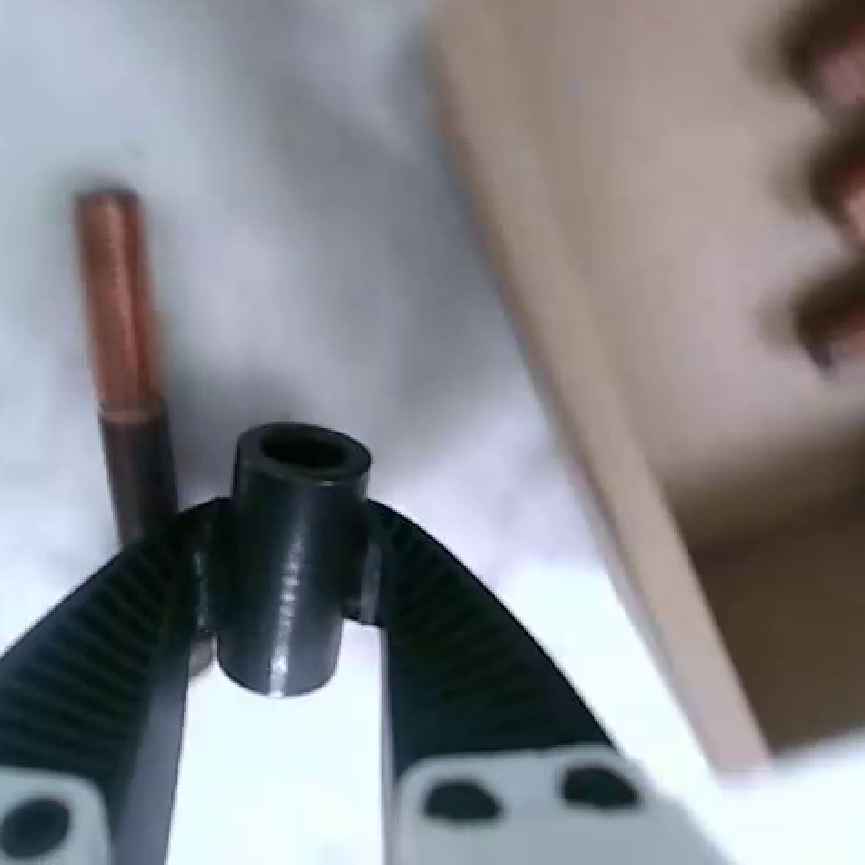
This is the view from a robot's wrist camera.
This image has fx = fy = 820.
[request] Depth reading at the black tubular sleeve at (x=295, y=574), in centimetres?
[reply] around 11.3 cm
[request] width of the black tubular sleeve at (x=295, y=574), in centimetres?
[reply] around 1.9 cm
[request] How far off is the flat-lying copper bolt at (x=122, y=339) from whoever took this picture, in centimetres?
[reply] around 11.2 cm
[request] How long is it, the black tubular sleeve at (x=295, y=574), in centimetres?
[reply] around 4.0 cm
